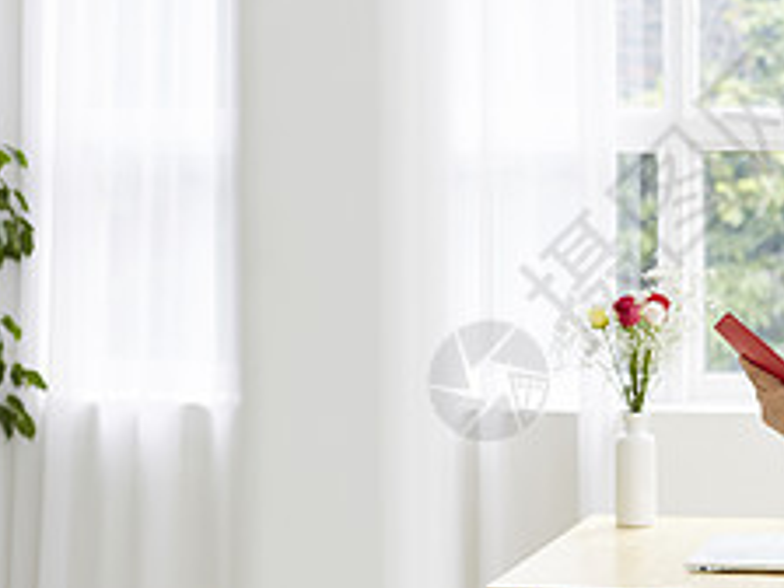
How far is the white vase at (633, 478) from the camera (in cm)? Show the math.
Endpoints: (636, 413), (635, 528)
Real size ≈ 23.0 cm
Apparent size = √((636 − 635)² + (528 − 413)²) = 115 px
Focal length ≈ 1720 px
Distance = focal length × real size / apparent size = 1720 × 23.0 / 115 = 344.0 cm
